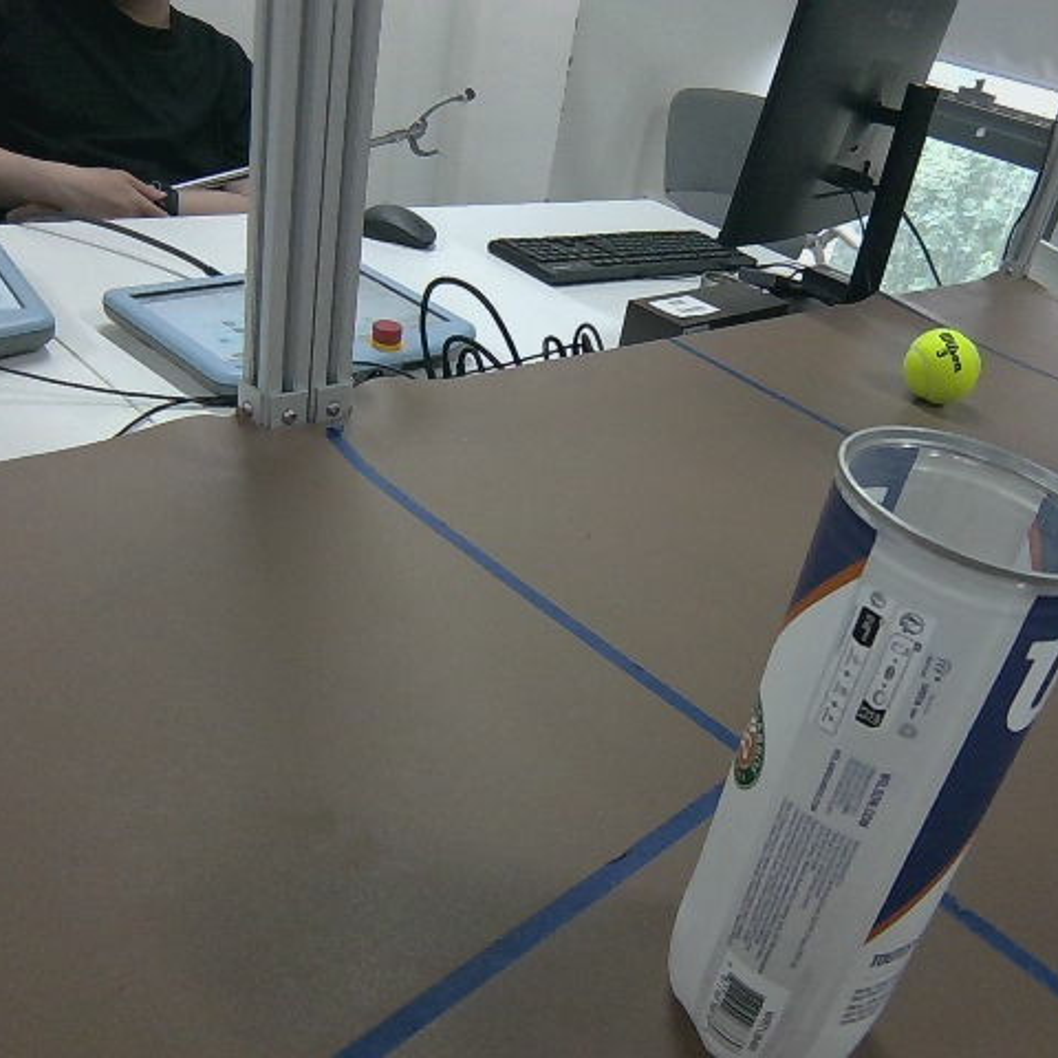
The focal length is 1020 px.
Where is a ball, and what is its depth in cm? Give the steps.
Location: (942, 358)
Edge pixels: (904, 366), (979, 366)
Span in the image = 979 − 904 = 75 px
Physical span ≈ 6.6 cm
Distance = focal length × physical span / span in the image = 1020 × 6.6 / 75 = 89.8 cm
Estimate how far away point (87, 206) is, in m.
1.410
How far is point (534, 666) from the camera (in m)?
0.509
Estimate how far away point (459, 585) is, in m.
0.554
